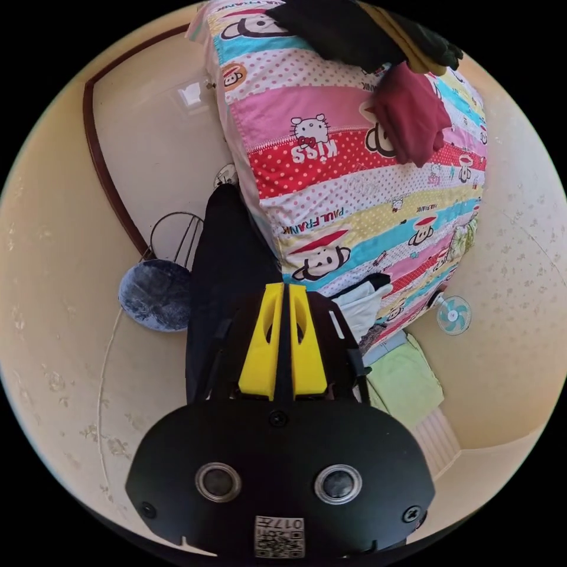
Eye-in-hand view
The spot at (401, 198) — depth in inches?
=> 17.9 inches
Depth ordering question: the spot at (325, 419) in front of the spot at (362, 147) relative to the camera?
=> yes
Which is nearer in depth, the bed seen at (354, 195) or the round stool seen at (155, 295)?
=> the bed
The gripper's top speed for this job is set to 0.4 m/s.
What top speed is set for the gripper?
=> 0.4 m/s
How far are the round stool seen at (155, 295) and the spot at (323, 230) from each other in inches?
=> 24.9 inches
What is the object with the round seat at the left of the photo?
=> A stool or chair
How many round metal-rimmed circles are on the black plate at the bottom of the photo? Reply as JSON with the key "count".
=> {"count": 2}
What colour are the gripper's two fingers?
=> The gripper's fingers are yellow.
